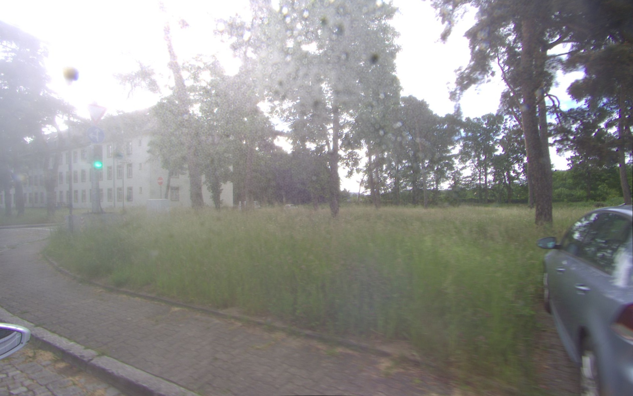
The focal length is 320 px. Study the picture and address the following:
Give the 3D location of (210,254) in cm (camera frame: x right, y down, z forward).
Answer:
(-176, 81, 534)

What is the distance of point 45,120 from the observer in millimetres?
24884

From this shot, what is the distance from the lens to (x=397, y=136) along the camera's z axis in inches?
1915

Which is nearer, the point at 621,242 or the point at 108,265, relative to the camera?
the point at 621,242

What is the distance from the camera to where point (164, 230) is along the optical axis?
6411 mm

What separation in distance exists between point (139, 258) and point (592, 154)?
10.4 m

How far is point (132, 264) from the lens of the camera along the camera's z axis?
6240 mm

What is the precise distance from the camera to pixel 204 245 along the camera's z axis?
556 centimetres

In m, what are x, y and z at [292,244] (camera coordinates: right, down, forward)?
(-0.37, 0.61, 5.03)

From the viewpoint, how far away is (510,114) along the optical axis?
19.7 feet

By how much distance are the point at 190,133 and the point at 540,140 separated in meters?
15.6

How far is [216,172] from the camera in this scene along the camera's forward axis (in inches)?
1055

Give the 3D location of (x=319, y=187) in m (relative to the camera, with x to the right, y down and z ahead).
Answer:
(0.22, -1.18, 23.64)

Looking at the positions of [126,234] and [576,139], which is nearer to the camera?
[126,234]

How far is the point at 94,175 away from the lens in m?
57.0

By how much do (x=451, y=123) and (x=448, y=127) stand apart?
0.63ft

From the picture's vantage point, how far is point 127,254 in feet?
20.9

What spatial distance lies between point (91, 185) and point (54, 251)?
192ft

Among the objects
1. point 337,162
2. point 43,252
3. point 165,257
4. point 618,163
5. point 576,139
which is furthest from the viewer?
point 337,162

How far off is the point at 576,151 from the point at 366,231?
736 cm

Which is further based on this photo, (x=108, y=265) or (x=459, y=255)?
(x=108, y=265)

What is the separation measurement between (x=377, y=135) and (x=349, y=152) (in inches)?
86.9

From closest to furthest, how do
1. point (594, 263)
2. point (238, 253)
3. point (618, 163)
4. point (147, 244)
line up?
point (594, 263)
point (238, 253)
point (147, 244)
point (618, 163)
